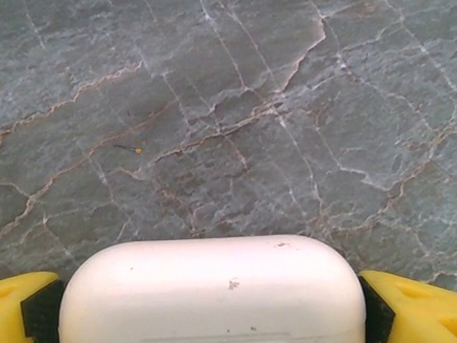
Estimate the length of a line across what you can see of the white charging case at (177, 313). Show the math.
Real size ≈ 5.7 cm
Opposite edges: (61, 313), (364, 313)
Apparent size = 364 - 61 = 303 px
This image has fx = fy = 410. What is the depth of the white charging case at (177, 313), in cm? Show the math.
Depth = focal length * real size / apparent size = 410 * 5.7 / 303 = 7.7 cm
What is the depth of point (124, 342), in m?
0.073
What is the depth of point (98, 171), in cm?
9.2
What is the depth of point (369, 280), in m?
0.084
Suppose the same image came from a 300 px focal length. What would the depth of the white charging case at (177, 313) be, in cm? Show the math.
Depth = focal length * real size / apparent size = 300 * 5.7 / 303 = 5.6 cm
